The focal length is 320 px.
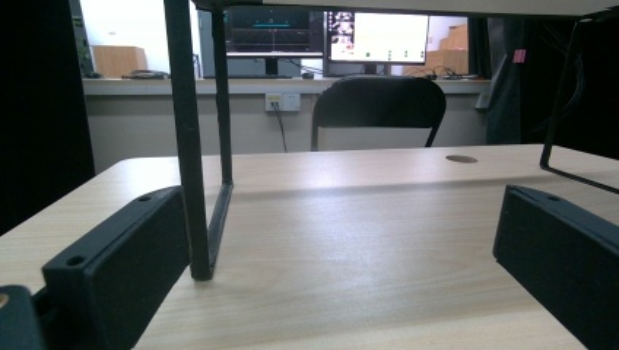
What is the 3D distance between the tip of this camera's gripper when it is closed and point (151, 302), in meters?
0.066

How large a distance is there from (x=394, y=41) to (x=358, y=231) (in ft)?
5.895

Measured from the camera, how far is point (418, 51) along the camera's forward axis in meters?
1.863

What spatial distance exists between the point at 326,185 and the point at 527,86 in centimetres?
140.9

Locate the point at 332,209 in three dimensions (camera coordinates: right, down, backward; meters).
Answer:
(0.027, 0.038, -0.352)

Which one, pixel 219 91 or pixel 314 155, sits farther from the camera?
pixel 314 155

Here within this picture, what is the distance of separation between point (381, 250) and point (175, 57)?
0.211m

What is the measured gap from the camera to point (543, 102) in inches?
55.09

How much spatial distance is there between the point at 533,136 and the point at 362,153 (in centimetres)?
130.2

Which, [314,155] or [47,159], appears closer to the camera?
[314,155]

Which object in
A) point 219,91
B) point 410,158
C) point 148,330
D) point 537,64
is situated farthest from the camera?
point 537,64

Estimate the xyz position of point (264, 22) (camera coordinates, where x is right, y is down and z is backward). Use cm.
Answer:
(-24.0, -84.9, -175.9)

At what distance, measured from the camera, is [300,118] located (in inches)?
62.61

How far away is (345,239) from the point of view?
0.287 metres

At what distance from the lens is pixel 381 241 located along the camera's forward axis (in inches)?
11.22

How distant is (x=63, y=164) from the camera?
1167 millimetres

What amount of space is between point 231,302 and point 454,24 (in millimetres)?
3550

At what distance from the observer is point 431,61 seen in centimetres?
255.4

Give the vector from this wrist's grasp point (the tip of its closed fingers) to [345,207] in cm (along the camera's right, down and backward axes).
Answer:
(3.1, 3.0, -24.1)

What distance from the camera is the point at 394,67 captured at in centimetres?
193.5

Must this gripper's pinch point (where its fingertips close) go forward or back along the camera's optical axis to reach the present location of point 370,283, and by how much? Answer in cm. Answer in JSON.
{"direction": "forward", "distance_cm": 11.5}

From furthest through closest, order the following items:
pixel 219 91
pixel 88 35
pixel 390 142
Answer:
pixel 88 35 > pixel 390 142 > pixel 219 91

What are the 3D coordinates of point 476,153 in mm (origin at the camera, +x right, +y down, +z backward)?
(315, -39, -589)

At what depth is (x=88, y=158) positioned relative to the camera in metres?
1.198

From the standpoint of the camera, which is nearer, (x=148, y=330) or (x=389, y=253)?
(x=148, y=330)

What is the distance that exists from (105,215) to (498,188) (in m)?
0.478

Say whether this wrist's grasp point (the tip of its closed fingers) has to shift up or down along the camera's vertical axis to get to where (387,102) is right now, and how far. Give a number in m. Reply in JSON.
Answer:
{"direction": "up", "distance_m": 0.243}
